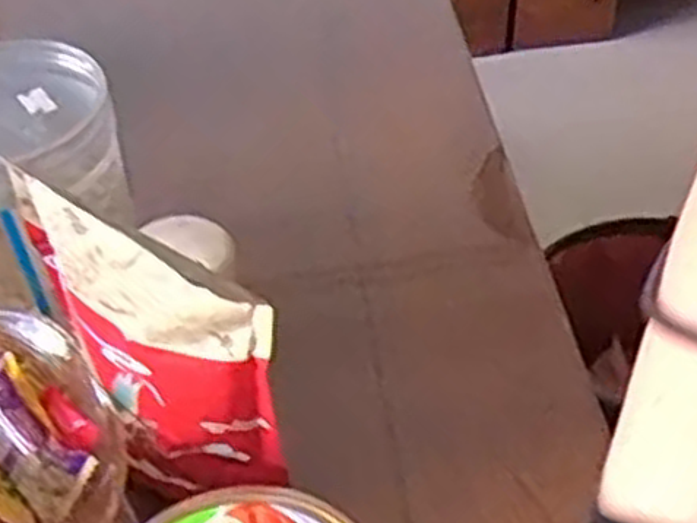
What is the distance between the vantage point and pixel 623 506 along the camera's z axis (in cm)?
31.2

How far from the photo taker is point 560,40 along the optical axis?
69.72 inches

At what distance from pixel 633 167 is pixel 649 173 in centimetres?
3.0

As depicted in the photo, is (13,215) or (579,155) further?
(579,155)

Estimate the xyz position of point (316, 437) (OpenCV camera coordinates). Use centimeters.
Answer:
(-1.5, 8.4, 50.0)

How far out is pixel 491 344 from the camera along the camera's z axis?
55.5 centimetres

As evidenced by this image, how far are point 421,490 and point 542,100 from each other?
4.589ft

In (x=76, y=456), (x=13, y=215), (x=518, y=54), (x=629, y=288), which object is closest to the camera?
(x=76, y=456)

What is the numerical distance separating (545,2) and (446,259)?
4.016 feet

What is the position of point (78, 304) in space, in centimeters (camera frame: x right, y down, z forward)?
(-10.9, 1.7, 42.4)

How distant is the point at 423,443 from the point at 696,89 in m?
1.470

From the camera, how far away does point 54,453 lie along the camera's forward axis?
42.0 cm

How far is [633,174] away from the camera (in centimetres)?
181.2

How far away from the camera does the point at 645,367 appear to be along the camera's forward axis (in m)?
0.328

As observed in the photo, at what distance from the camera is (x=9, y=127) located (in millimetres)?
531

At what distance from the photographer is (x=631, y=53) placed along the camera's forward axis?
1.786 m

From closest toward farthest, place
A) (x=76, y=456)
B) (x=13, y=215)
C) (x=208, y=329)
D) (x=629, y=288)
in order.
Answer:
(x=208, y=329) < (x=76, y=456) < (x=13, y=215) < (x=629, y=288)

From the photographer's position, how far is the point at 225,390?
40.2 cm

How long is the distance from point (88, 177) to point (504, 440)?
0.778ft

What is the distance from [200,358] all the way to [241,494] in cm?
5.5

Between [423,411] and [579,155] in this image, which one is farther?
[579,155]

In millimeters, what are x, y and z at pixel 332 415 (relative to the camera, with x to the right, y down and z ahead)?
(-8, 76, 512)

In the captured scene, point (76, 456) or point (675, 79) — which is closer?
point (76, 456)
